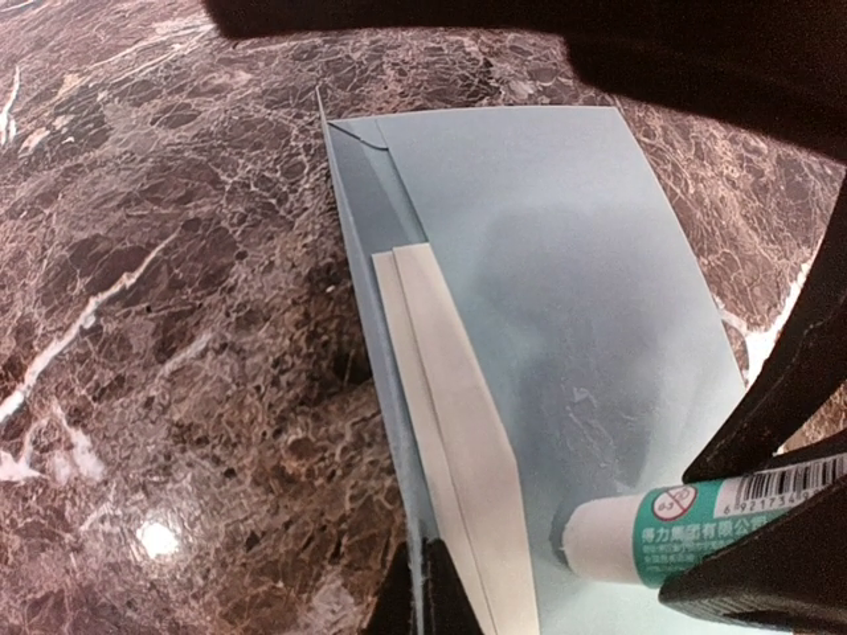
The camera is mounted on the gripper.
Query: gripper-frame offset to the green-and-white glue stick @ 642,539, in inches? Reply in plain English.
Result: Measured from the fingertips in the gripper frame, the green-and-white glue stick @ 642,539 lies 1.7 in right, 0.6 in up and 0.4 in back.
Query: gripper-frame offset to the envelope @ 543,212, in inches? Reply in plain English.
Result: Measured from the fingertips in the gripper frame, the envelope @ 543,212 lies 1.5 in right, 2.4 in up and 3.0 in forward.
